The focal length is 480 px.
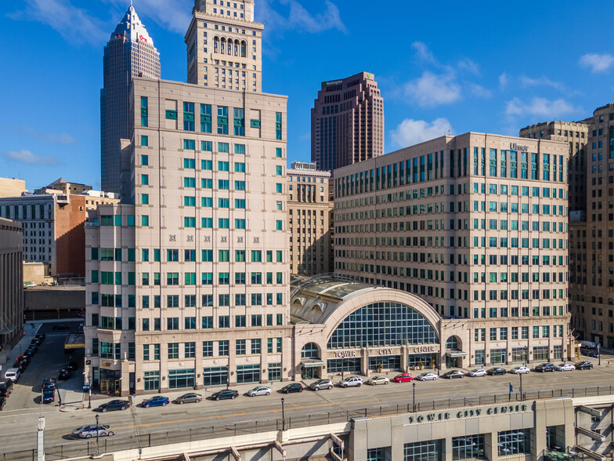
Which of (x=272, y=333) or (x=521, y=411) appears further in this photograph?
(x=272, y=333)

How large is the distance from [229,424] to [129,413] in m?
14.1

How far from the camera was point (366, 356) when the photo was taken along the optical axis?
260ft

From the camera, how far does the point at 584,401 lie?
66.6 meters

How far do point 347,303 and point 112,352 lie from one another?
36.2m

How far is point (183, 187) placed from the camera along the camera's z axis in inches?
2852

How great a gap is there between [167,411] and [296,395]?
58.5ft

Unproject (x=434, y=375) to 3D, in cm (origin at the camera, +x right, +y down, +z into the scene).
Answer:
(2059, 2338, 7825)

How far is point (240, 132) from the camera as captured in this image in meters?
76.1

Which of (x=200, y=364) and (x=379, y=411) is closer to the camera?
(x=379, y=411)

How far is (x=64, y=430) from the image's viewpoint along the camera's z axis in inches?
2151

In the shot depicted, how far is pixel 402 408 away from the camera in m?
61.4

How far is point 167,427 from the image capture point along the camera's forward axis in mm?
55781

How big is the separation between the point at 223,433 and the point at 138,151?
134 feet

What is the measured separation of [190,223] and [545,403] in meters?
55.4

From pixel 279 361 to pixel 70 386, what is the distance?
31.0m

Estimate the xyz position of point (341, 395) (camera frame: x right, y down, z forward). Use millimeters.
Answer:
(4991, 23610, 69250)

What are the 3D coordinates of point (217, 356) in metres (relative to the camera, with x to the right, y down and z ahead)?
(-13.39, 18.77, 72.19)

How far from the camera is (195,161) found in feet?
240

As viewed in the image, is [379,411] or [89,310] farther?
[89,310]

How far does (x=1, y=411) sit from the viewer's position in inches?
2405
